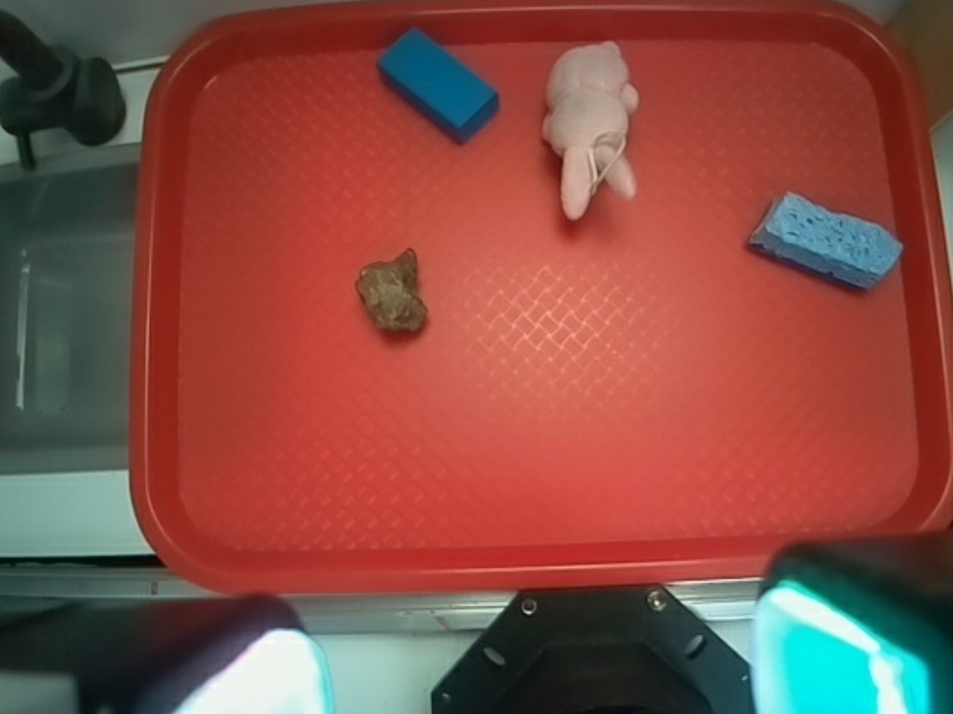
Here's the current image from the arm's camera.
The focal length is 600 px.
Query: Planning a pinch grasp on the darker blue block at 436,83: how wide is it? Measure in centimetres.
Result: 3.4
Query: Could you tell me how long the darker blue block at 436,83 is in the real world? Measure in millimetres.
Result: 66
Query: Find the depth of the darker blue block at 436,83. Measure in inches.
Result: 12.0
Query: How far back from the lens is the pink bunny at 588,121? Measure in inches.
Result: 11.3
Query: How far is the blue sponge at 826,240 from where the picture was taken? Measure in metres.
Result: 0.294
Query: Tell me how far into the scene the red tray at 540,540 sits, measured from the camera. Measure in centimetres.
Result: 29.9
